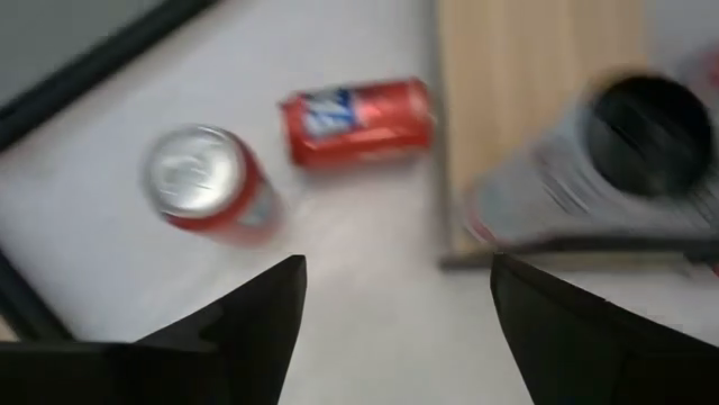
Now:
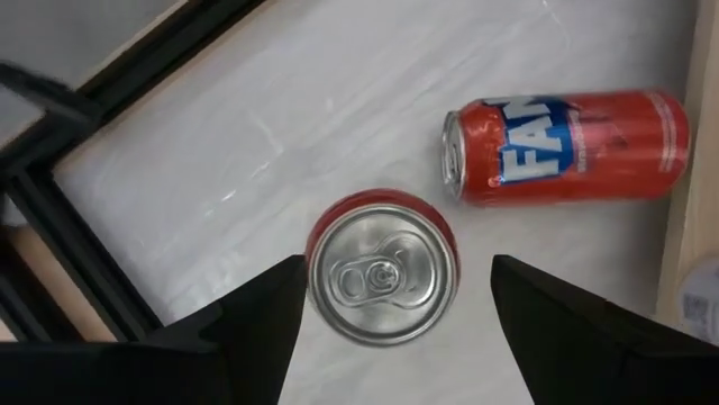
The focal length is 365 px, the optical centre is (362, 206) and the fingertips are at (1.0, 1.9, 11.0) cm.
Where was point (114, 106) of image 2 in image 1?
[21, 128]
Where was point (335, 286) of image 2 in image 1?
[162, 181]
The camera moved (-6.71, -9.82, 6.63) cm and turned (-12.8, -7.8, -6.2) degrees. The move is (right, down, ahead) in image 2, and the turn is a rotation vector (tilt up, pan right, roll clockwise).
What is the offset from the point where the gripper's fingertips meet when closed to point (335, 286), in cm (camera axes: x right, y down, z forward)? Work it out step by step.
In image 1: (162, 181)
Lens distortion: small
With the camera's turn undone = (162, 181) rotated by (12.8, 7.8, 6.2) degrees = (223, 82)
Shift in y = 82 - 286 = -204 px
Pixels from centre = 82 - 206 = -124 px
Depth = (focal length · move down - pixels from centre · move ahead) / shift = (365 · (-9.82) - (-124) · 6.63) / (-204) = (-3584.3 - (-822.12)) / (-204) = -2762.18 / (-204) = 13.5 cm
Right of the camera = (x - centre x) · depth / focal length = (335 - 362) · 13.5 / 365 = -1.0 cm
Down from the camera = (y - centre y) · depth / focal length = (286 - 206) · 13.5 / 365 = 3.0 cm
Offset = (right, down, depth) - fingertips = (-1.0, 3.0, 13.5) - (1.0, 1.9, 11.0) = (-2.0, 1.1, 2.5) cm
Between the fingers? no
